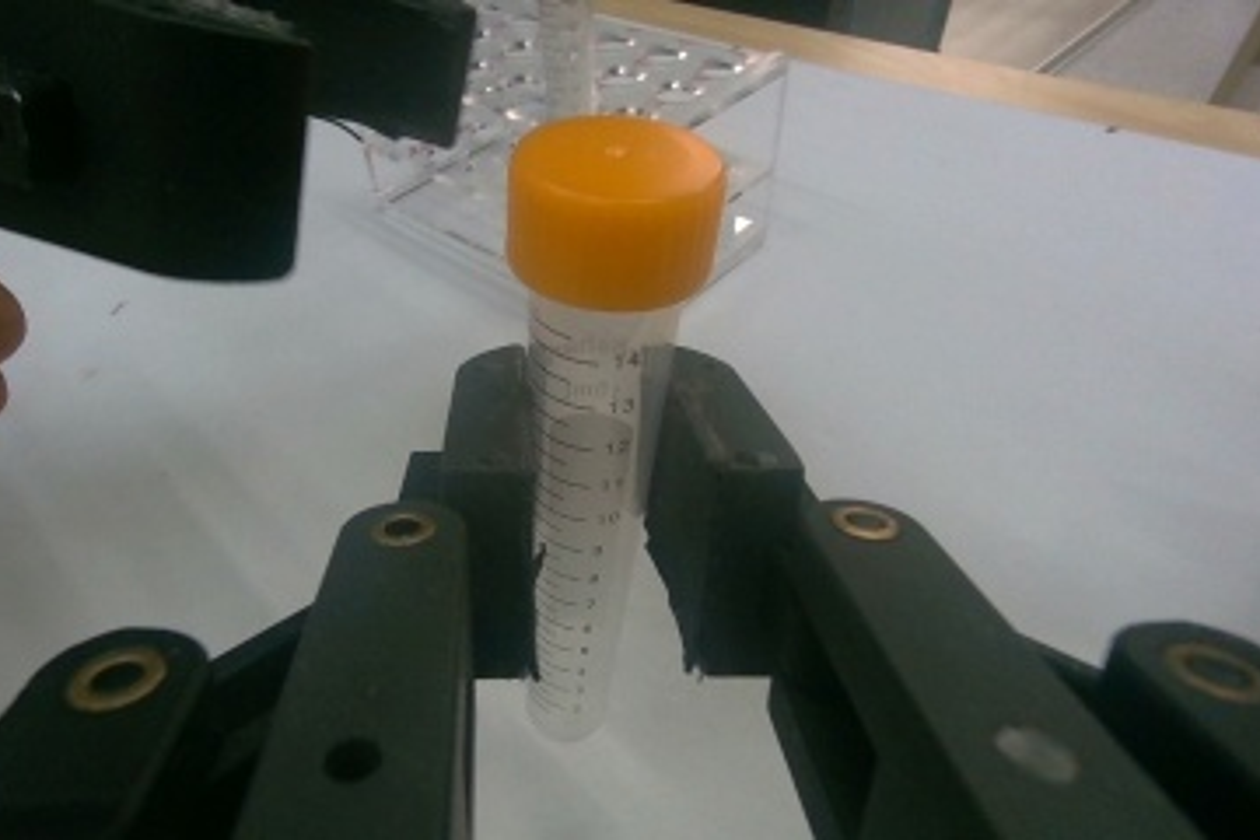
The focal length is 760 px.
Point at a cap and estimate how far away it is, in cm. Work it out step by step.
Pixel: (610, 187)
Opposite edges: (509, 213), (722, 213)
Size in the image = 722 - 509 = 213 px
Real size ~ 1.8 cm
Depth = focal length * real size / size in the image = 760 * 1.8 / 213 = 6.4 cm
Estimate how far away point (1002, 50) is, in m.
2.057
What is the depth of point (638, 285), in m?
0.064
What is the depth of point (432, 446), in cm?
24.0
